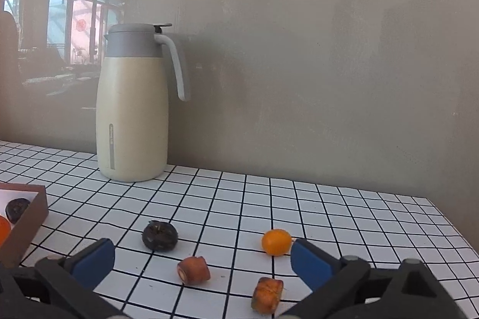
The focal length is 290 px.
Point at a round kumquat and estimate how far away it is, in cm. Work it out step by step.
Location: (275, 242)
Edge pixels: (276, 228), (276, 257)
Apparent span = 257 - 228 = 29 px
Physical span: about 3.4 cm
Depth = focal length * physical span / apparent span = 290 * 3.4 / 29 = 34.0 cm
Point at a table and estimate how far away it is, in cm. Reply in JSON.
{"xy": [364, 220], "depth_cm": 41.7}
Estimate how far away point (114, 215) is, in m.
0.39
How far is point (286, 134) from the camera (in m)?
0.55
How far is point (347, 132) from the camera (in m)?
0.52
